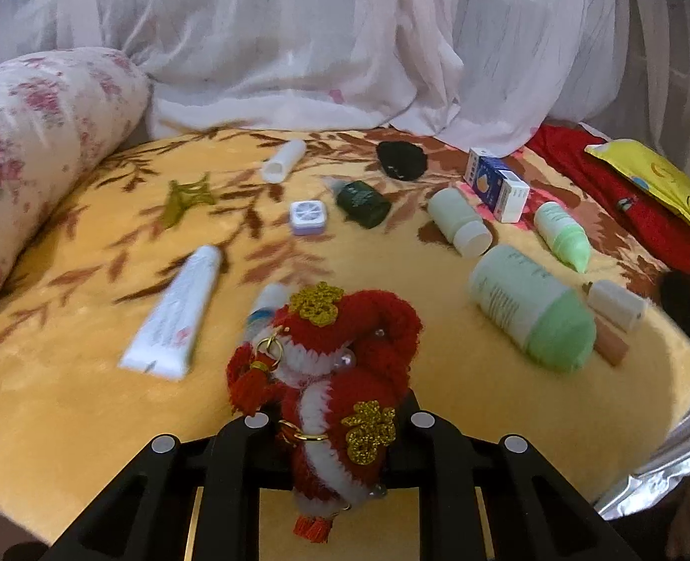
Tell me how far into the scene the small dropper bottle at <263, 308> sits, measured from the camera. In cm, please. 15.7 centimeters.
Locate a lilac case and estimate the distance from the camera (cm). <308, 216>, 26.9 centimeters
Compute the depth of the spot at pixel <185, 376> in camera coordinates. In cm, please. 13.5 centimeters.
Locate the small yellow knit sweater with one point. Not found.
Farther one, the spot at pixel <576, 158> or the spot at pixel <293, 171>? The spot at pixel <576, 158>.
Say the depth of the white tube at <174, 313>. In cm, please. 15.7 centimeters.
